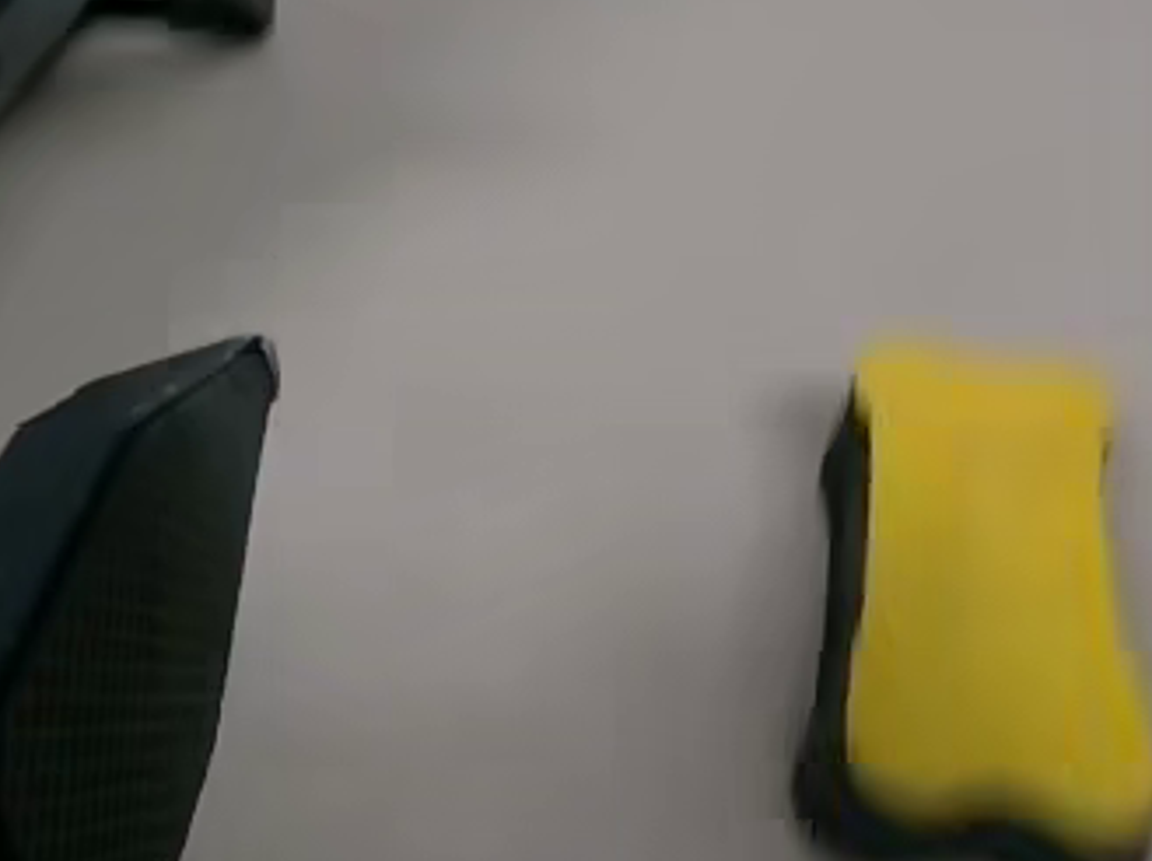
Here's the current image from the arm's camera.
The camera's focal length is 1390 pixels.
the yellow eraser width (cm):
3.8
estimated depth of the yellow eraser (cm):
18.2
